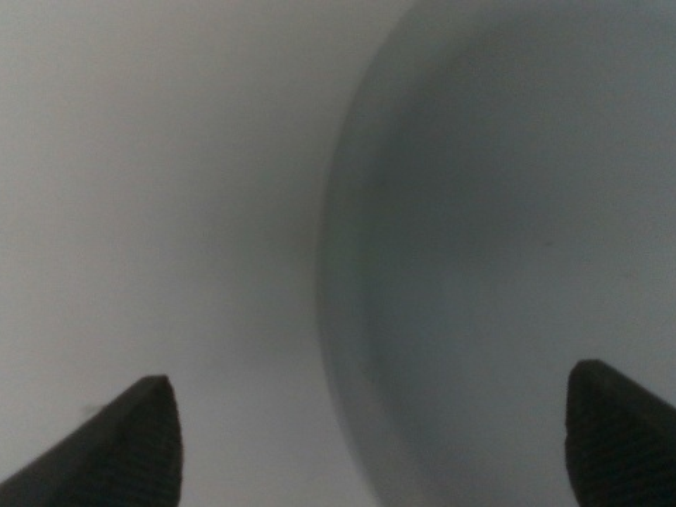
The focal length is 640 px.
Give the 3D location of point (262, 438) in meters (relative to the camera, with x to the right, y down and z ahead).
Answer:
(-0.017, 0.041, 0.143)

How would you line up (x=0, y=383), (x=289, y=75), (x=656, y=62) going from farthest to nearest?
(x=656, y=62)
(x=289, y=75)
(x=0, y=383)

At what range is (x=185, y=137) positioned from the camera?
15.1cm

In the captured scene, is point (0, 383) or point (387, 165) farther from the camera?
point (387, 165)

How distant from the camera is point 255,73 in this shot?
0.519ft

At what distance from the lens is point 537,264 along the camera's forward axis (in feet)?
0.544

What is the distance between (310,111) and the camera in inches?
6.28

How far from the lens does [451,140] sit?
0.545 feet

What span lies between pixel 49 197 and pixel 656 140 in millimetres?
161

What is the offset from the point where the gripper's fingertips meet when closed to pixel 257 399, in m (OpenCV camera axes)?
(-0.027, 0.004, 0.026)

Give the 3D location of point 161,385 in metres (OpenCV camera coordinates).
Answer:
(-0.031, 0.023, 0.113)

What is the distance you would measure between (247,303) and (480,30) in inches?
3.84

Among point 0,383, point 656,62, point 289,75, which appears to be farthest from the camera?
point 656,62

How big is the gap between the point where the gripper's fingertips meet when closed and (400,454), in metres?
0.036

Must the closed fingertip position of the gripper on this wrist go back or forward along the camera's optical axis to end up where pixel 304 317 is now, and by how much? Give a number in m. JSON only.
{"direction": "forward", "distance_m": 0.032}

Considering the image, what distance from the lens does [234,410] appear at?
0.143 m

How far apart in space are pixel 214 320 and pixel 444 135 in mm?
75

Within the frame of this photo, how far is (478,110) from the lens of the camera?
6.67 inches

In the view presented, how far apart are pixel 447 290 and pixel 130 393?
0.081 m

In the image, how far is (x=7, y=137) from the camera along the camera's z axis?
143 millimetres

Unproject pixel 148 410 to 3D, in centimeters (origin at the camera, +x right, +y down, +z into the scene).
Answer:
(-3.0, 2.5, 10.4)

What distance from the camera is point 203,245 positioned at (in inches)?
5.83

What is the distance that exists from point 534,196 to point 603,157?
0.026 meters

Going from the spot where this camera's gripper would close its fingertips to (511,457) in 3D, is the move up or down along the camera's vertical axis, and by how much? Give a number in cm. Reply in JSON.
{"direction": "down", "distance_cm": 2.1}

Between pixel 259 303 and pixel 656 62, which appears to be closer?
pixel 259 303

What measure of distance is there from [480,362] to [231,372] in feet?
0.200
